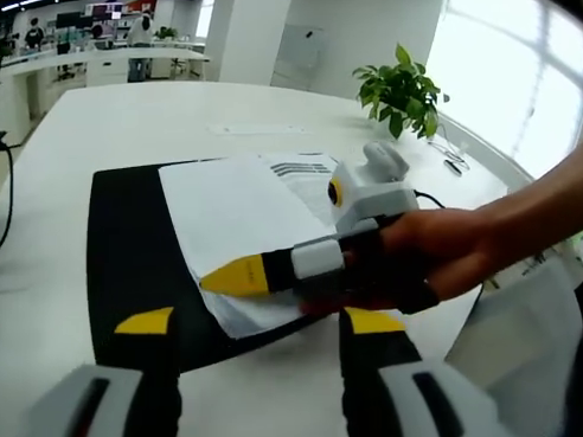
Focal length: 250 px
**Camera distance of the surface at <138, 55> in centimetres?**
160.3

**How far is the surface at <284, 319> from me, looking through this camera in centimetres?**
22.5

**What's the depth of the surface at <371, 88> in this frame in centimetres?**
86.0

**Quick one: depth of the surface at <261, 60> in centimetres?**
260.8

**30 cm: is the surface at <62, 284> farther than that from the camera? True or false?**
False

